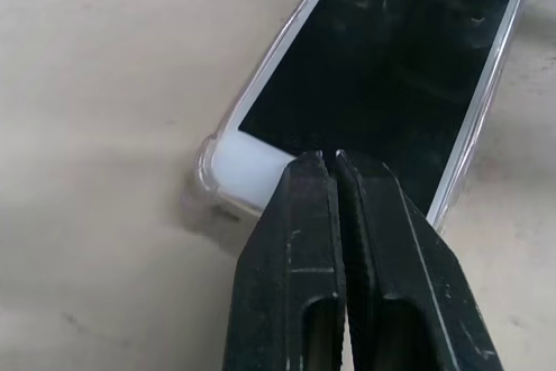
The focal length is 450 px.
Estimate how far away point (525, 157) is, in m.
0.12
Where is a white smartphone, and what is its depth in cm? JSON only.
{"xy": [382, 68], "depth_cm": 12.2}
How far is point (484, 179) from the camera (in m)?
0.12
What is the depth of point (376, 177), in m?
0.08
